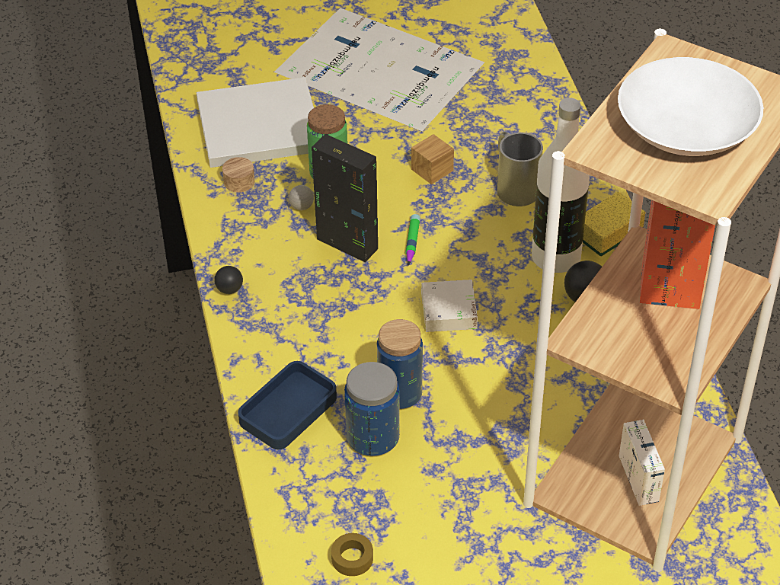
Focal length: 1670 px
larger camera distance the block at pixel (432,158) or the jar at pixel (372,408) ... The block
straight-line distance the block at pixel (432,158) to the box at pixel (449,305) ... 1.0 feet
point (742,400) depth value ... 7.4 feet
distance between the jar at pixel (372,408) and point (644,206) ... 6.1 feet
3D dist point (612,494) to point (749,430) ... 4.3 feet
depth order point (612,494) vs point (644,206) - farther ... Point (644,206)
